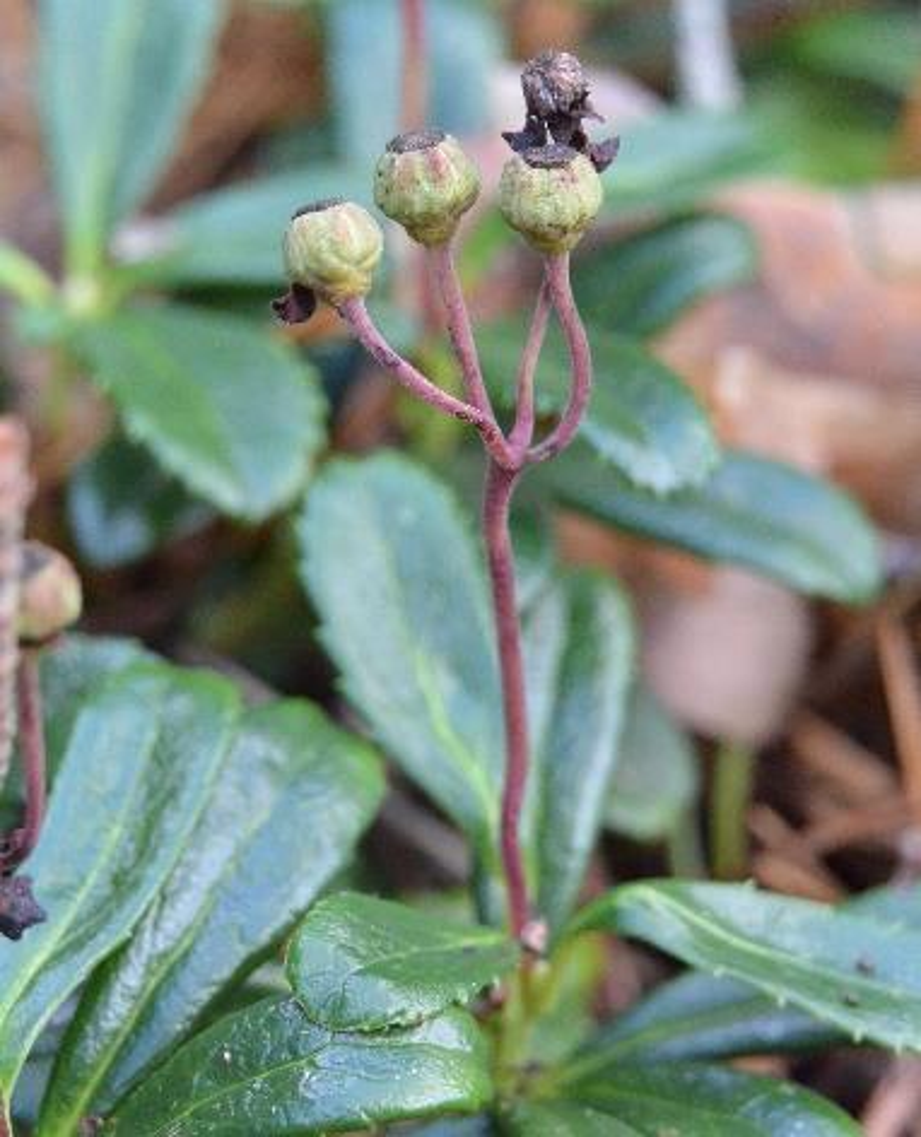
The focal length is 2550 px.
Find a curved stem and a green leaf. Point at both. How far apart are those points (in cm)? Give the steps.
Curved stem: at (507, 687), depth ≈ 16.7 cm
Green leaf: at (223, 899), depth ≈ 16.9 cm
Difference in the image plane ≈ 2.4 cm
Depth difference = 16.9 − 16.7 = 0.2 cm
Straight-line distance = √(difference in the image plane² + depth difference²) = √(2.4² + 0.2²) = 2.4 cm
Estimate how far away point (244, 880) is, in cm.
17.0
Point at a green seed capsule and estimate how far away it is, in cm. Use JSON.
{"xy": [425, 184], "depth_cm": 14.7}
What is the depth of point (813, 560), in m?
0.221
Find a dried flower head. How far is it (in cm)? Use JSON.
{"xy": [560, 109], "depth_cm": 14.7}
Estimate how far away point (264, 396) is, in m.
0.219
